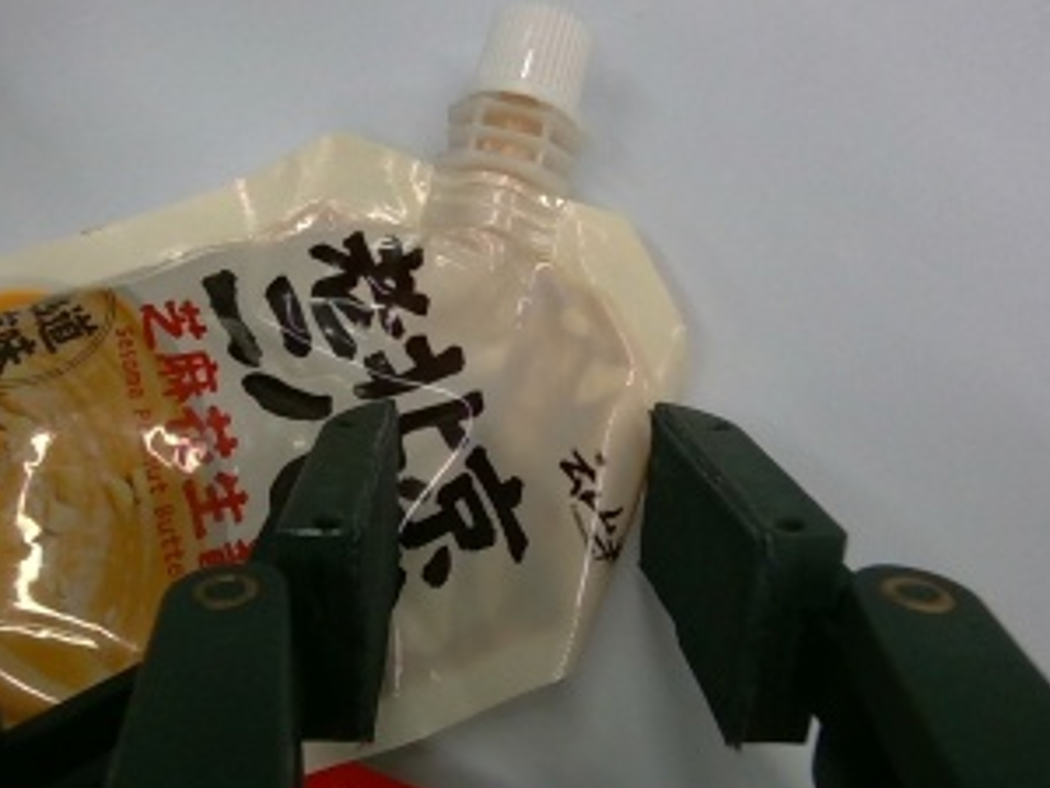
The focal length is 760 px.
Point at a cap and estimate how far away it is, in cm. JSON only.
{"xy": [533, 64], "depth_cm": 11.8}
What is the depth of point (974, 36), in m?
0.140
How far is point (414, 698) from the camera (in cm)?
8.7
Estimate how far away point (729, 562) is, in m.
0.071
